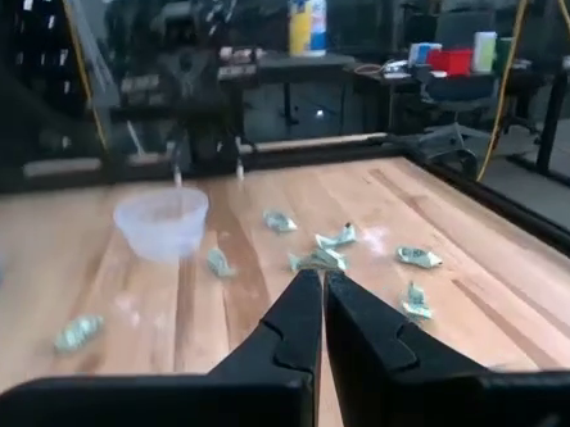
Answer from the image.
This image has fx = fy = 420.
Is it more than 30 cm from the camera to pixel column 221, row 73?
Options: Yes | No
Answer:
Yes
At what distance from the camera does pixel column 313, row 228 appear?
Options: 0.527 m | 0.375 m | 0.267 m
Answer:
0.527 m
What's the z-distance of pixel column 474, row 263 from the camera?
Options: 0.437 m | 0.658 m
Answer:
0.437 m
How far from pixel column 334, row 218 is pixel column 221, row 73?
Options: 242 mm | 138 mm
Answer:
242 mm
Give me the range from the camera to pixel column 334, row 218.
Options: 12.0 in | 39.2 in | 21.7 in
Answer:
21.7 in
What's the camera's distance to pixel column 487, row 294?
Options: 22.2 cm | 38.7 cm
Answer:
38.7 cm
